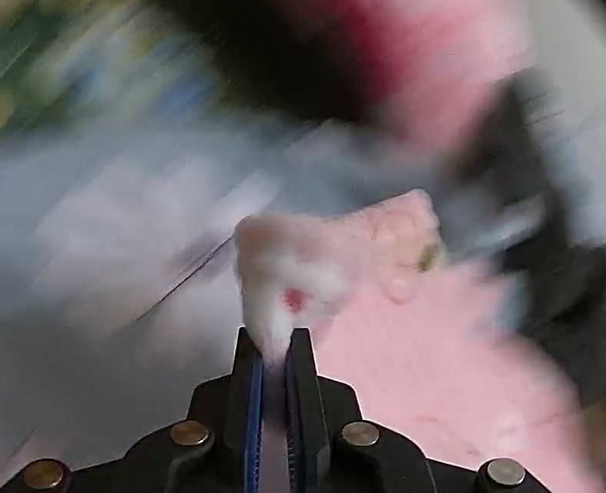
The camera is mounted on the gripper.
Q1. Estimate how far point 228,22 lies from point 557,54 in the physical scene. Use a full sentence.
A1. The vector from point 557,54 to point 228,22 has a length of 1269 mm.

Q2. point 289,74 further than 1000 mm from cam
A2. no

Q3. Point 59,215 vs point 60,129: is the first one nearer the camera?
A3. yes

